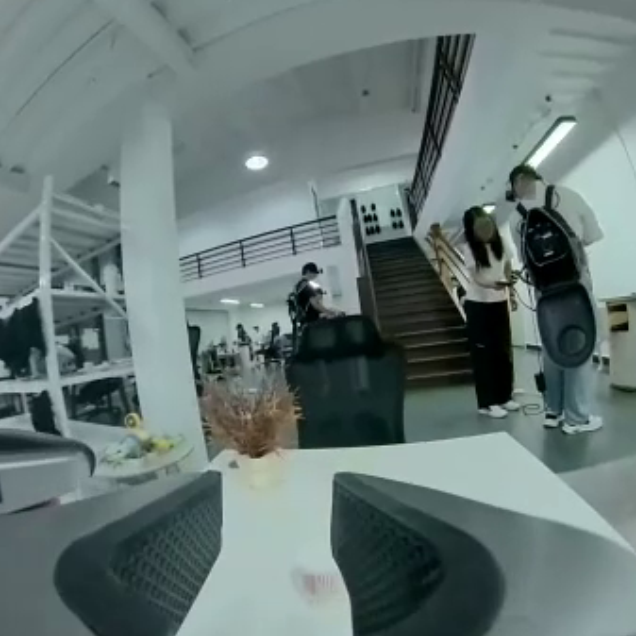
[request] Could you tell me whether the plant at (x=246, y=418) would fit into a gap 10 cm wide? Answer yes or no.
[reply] No
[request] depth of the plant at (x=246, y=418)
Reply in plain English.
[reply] The plant at (x=246, y=418) has a depth from the camera of 0.540 m.
